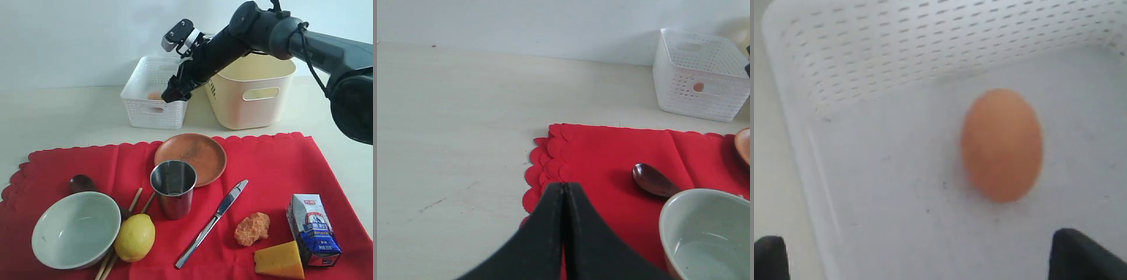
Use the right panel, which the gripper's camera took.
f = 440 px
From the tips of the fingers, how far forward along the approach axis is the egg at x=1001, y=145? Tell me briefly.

About 103 millimetres along the axis.

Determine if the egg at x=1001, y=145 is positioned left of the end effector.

No

